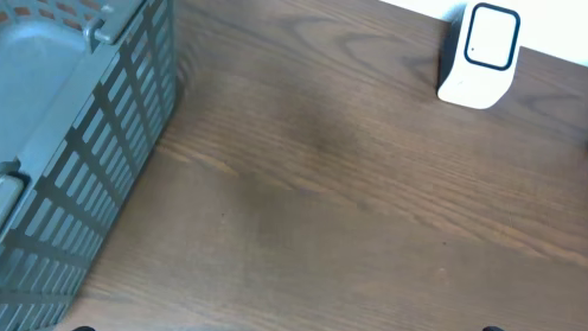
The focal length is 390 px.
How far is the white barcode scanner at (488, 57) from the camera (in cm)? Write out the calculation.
True size ~ 9.9 cm
Edge pixels: (444, 47), (514, 63)
Size in pixels = sqrt((514 - 444)**2 + (63 - 47)**2) = 72 px
Distance from the camera = focal length * true size / size in pixels = 390 * 9.9 / 72 = 53.6 cm
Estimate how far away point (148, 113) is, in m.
0.397
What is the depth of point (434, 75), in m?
0.594
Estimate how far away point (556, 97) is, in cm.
61.5
